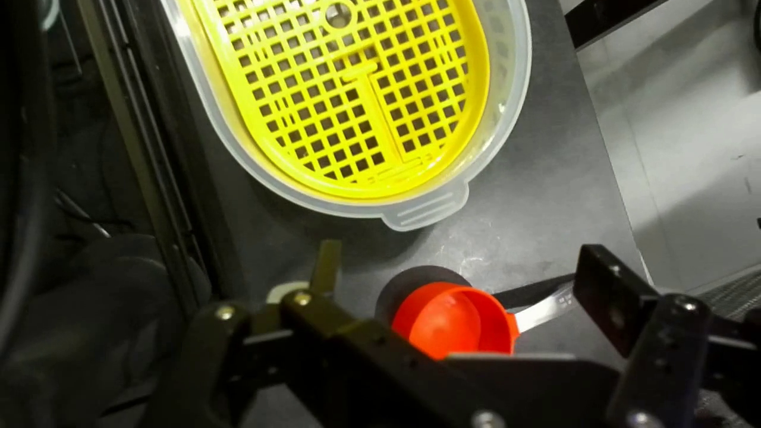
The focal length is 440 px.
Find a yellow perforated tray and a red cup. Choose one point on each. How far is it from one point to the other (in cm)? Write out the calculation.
Yellow perforated tray: at (355, 76), depth ~ 27.8 cm
Red cup: at (453, 318), depth ~ 30.3 cm
Gap across the image ~ 17.4 cm
Depth gap = 30.3 - 27.8 = 2.5 cm
Total distance = sqrt(gap across the image**2 + depth gap**2) = sqrt(17.4**2 + 2.5**2) = 17.6 cm
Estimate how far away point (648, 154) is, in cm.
130.1
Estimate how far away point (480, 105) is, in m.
0.27
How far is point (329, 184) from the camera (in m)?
0.28
